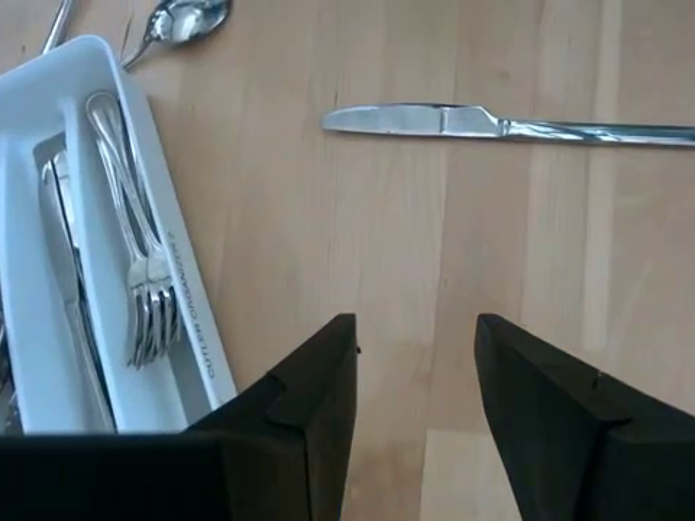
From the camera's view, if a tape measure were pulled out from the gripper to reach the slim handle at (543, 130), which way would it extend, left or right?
right
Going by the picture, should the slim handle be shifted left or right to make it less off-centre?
left
